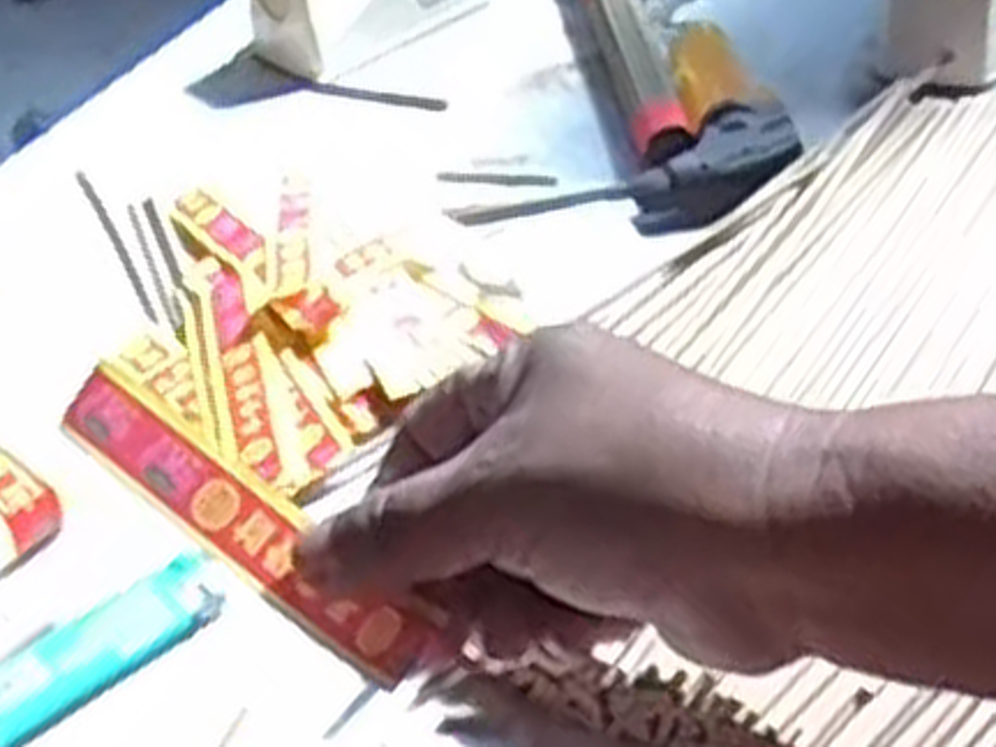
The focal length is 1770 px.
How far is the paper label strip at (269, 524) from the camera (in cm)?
38.4
